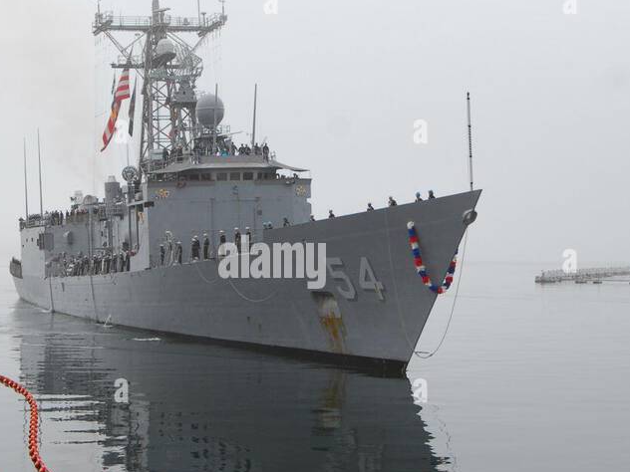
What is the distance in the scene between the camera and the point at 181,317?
3497 centimetres

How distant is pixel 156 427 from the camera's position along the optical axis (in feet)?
60.3

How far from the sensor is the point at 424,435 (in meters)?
17.9

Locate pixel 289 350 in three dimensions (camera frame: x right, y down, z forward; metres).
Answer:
(-0.79, 3.55, 29.78)

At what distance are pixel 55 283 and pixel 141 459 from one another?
39491 mm

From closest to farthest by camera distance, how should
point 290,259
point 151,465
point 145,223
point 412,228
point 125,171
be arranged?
point 151,465, point 412,228, point 290,259, point 145,223, point 125,171

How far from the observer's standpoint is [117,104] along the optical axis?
4158 cm

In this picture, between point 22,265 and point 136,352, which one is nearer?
point 136,352

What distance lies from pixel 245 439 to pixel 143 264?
21409 millimetres

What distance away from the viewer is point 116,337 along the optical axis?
1520 inches

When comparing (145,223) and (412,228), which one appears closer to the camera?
(412,228)

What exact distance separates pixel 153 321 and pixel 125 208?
20.9 ft

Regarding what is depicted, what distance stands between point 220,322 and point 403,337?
8.40 m

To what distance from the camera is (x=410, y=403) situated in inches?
853

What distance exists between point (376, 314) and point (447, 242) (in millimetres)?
4035

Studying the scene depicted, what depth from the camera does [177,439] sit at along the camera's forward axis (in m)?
17.2

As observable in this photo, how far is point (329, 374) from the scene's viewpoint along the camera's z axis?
85.5 feet

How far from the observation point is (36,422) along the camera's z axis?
1844 cm

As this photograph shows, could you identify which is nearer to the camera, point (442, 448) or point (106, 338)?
point (442, 448)

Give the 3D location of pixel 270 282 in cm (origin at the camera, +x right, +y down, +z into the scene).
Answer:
(-137, 143, 2962)

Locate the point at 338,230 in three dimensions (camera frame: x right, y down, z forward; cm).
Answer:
(62, -14, 2606)

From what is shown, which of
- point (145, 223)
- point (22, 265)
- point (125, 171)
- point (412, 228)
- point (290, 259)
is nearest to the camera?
point (412, 228)

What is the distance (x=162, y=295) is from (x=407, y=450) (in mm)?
20506
